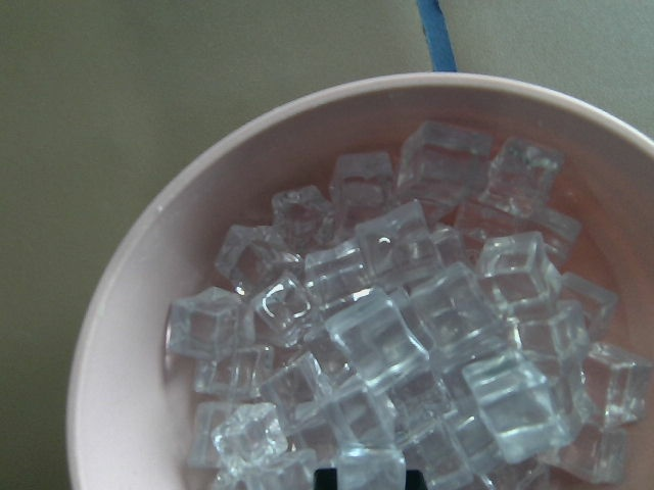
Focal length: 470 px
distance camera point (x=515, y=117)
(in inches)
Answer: 5.4 inches, roughly.
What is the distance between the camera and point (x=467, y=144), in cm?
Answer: It's roughly 15.4 centimeters from the lens.
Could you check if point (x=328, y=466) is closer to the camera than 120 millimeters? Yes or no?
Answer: no
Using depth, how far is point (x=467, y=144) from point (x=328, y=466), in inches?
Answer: Approximately 4.8 inches.
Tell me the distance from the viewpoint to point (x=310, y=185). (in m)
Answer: Somewhere near 0.176 meters.
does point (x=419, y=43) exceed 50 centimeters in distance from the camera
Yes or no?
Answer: no
